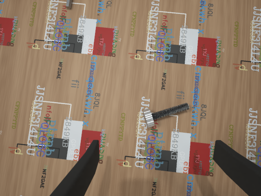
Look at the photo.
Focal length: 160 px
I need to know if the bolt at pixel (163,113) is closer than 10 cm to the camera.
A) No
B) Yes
A)
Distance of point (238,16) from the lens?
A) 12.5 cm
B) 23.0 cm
B)
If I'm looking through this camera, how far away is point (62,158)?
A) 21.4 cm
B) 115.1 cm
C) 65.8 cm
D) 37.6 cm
A)
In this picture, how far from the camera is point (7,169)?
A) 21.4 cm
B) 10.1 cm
A)
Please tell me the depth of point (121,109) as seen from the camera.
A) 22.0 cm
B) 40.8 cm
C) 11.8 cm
A)
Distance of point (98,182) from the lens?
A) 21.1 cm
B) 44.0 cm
A)
